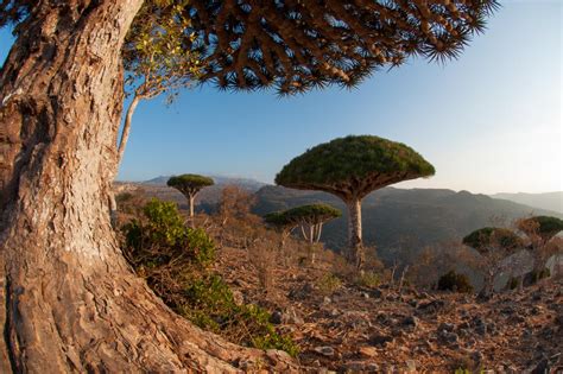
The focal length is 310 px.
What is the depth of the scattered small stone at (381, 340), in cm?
416.0
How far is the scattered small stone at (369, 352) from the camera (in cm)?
369.1
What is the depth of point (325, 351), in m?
3.613
